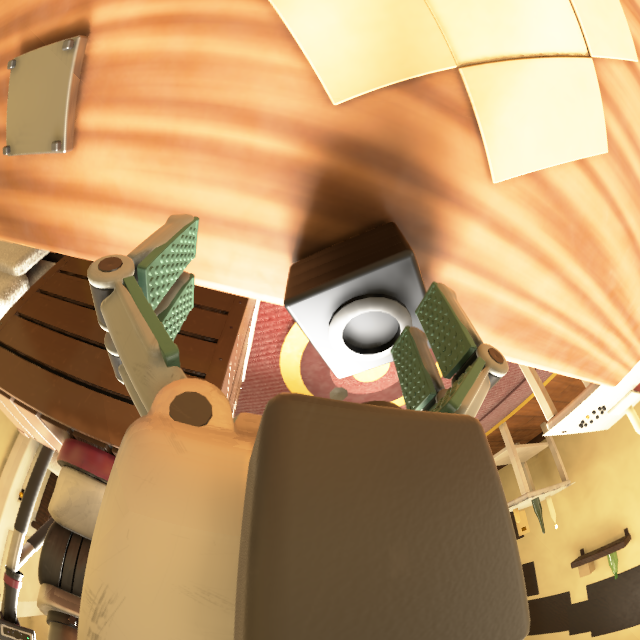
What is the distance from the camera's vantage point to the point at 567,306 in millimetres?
218

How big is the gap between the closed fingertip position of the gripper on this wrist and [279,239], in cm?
6.8

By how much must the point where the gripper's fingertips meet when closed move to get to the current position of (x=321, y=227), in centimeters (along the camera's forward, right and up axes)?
(4.4, 0.7, 4.7)

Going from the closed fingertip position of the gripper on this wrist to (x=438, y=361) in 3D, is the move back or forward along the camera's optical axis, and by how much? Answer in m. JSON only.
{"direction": "back", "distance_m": 0.021}

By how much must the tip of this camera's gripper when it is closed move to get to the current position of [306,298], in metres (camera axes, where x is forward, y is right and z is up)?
(0.022, -0.002, -0.002)

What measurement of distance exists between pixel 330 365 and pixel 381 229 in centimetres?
9.7

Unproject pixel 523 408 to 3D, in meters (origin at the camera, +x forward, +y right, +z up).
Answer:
(1.907, 1.750, -0.761)

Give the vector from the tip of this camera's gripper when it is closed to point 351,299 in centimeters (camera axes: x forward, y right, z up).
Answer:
(2.1, 2.3, -0.2)

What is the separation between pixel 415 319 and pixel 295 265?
8.7 cm

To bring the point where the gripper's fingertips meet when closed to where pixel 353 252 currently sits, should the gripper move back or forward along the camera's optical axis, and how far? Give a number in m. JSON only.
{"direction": "forward", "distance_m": 0.029}

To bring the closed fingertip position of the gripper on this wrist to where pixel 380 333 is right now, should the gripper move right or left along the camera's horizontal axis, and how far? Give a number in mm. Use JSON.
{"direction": "right", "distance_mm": 44}

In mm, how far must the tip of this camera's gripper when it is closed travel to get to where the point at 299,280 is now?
37

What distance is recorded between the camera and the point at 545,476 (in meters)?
2.052

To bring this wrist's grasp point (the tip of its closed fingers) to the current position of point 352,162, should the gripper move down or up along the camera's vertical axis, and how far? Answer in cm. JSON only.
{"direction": "up", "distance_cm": 8.1}

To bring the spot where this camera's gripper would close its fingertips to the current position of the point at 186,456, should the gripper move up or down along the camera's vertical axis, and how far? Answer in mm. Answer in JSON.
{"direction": "down", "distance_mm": 35}

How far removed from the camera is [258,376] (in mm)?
1509

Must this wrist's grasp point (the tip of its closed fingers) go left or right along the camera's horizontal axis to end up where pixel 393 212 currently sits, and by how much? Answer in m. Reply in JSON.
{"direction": "right", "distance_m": 0.054}

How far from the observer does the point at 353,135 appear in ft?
0.459

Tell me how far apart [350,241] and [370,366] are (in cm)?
8.7

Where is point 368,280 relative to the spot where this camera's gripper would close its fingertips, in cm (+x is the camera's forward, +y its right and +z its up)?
(1.4, 3.2, 0.8)
